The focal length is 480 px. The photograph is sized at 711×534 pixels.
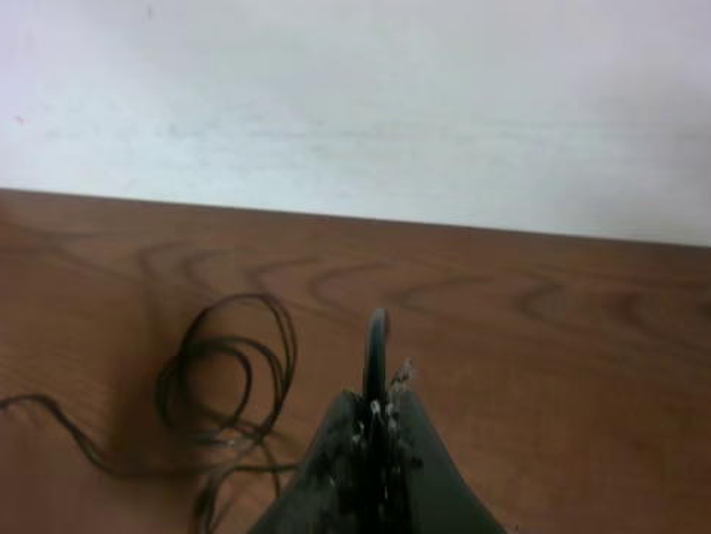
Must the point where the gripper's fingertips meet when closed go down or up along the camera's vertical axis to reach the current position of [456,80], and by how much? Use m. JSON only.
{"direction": "up", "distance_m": 0.191}

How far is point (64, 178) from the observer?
807 millimetres

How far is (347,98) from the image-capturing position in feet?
1.50

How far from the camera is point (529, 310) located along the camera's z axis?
486mm

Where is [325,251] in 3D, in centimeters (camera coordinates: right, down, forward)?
(-3.8, -2.0, 61.4)

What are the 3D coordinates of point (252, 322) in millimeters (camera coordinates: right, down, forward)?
(-124, 67, 588)

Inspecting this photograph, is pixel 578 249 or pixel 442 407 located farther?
pixel 578 249

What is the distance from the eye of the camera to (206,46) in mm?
457

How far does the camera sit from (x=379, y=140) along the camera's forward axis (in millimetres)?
490

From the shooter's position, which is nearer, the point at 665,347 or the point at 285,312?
the point at 665,347

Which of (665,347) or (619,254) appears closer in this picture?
(665,347)

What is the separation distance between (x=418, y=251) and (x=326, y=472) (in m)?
0.51

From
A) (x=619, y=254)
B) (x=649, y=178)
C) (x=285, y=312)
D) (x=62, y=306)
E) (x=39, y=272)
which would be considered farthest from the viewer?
(x=39, y=272)

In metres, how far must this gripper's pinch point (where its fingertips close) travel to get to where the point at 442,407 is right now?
0.39

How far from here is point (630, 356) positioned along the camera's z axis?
1.414 feet

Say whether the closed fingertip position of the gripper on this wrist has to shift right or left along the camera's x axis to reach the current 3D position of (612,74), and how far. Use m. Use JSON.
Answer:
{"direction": "right", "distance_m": 0.190}

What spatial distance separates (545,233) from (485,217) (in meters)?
0.07

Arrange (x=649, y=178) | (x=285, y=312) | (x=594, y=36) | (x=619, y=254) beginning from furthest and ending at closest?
(x=285, y=312) > (x=619, y=254) > (x=649, y=178) > (x=594, y=36)

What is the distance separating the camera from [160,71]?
0.51 meters

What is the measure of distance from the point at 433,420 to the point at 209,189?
0.44 meters

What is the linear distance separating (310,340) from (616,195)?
35.2 centimetres

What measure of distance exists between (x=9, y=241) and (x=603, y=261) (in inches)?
36.62

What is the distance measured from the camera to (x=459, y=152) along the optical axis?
46.9 centimetres

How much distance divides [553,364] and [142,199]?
66.2 centimetres

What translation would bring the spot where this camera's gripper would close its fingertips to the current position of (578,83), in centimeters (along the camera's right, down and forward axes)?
(17.1, -17.8, 27.3)

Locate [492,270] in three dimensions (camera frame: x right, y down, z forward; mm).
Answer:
(151, 4, 524)

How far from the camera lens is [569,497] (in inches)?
15.25
